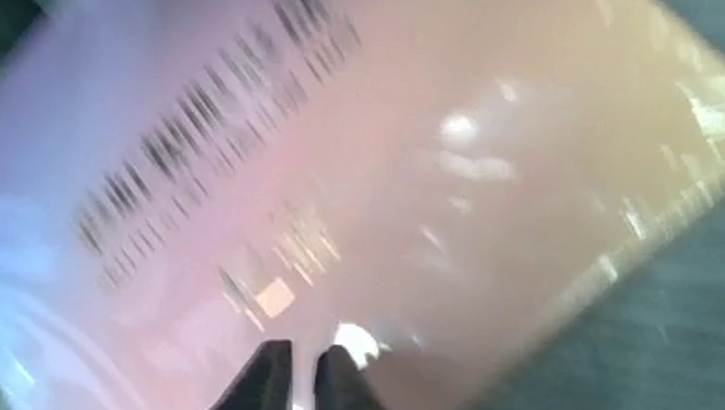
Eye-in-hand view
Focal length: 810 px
Q1. Pixel <394, 284> is how far from the camera (inches)? No need to be exact.
A1. approximately 6 inches

Q2. What distance is there between pixel <649, 345> and pixel <394, 284> (inches)? No need to be exact.
A2. approximately 2 inches

Q3. Find the depth of pixel <649, 345>. Give it in inches. No need to be exact.
A3. approximately 6 inches

Q4. Find the distance between pixel <265, 110> and the camera. Give it in inches. No need to be exact.
A4. approximately 7 inches

Q5. Need depth of pixel <446, 349> from the camera. Give it in inches. No need to be exact.
A5. approximately 6 inches

Q6. What distance separates pixel <340, 226> from the camera (inches)? No need to be exact.
A6. approximately 7 inches

